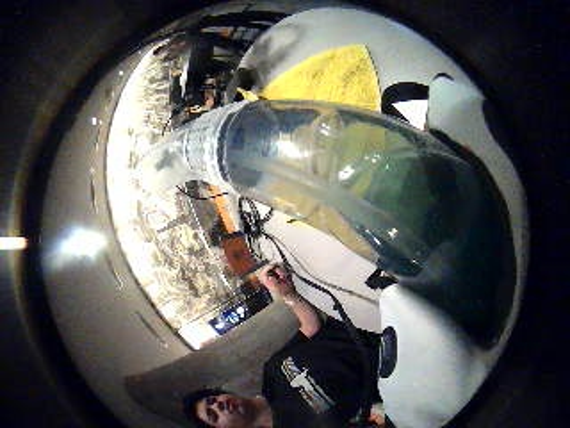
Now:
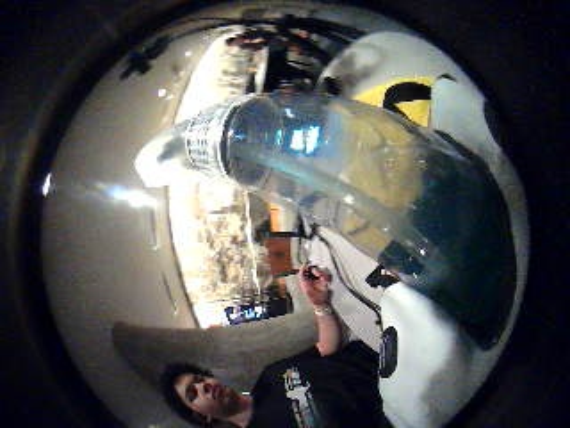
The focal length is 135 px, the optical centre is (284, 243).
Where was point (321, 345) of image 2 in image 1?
[304, 329]
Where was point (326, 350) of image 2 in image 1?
[311, 331]
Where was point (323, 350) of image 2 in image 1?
[308, 333]
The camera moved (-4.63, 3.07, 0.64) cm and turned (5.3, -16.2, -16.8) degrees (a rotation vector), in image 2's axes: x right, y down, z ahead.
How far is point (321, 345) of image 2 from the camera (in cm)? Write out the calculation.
Match in image 1: (304, 329)
Lens distortion: too large to triangulate
Depth by eye ≈ 44.3 cm
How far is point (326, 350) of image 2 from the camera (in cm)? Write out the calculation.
Match in image 1: (311, 331)
Lens distortion: too large to triangulate
Depth by eye ≈ 42.5 cm
